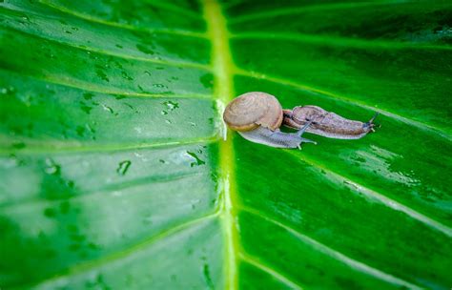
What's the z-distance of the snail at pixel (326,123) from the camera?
29.4 cm.
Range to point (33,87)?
26.3 cm.
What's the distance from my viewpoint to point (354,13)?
34.1 cm.
